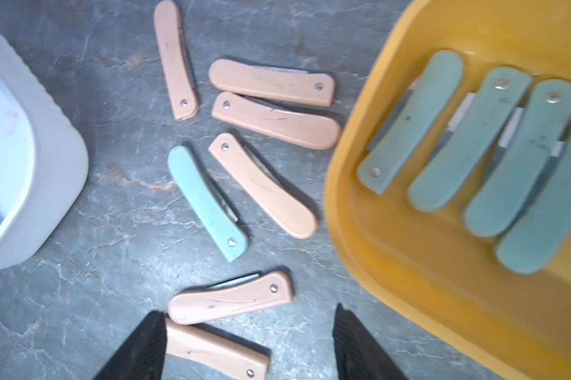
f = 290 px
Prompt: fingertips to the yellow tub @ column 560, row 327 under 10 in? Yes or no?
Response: Yes.

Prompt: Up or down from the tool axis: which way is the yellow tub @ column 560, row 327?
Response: Down.

